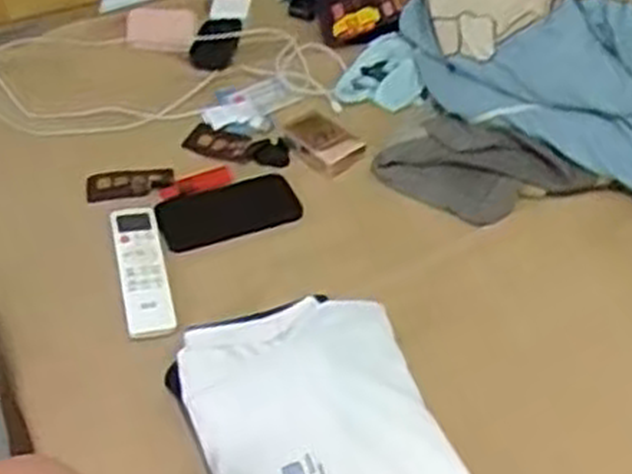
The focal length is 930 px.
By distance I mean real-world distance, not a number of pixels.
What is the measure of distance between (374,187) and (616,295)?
0.272 metres

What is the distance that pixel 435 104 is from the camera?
1069mm

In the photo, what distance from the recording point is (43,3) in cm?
114.2

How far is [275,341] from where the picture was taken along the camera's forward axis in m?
0.774

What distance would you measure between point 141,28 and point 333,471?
664mm

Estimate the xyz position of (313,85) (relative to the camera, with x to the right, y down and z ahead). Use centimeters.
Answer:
(-0.2, -17.8, 108.0)

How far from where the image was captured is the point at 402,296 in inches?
33.93

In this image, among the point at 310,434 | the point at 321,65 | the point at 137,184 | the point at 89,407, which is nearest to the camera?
the point at 310,434

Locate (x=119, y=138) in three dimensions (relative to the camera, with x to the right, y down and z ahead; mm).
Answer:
(-214, -108, 1014)

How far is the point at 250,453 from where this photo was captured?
0.717 meters

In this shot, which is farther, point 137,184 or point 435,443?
point 137,184

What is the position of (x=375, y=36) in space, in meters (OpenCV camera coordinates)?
(0.073, -0.246, 1.125)

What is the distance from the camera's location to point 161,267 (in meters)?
0.882

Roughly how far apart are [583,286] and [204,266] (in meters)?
0.360

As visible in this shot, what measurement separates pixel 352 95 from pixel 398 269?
0.920ft

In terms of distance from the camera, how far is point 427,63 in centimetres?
106.9

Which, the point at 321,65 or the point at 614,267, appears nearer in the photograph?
the point at 614,267

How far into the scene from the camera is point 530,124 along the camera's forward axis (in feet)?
3.216

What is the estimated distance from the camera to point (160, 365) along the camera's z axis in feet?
2.656

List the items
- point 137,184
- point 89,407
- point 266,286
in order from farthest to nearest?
point 137,184, point 266,286, point 89,407

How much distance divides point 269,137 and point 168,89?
6.48 inches

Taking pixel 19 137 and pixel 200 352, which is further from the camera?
pixel 19 137

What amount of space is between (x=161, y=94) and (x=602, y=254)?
0.554m
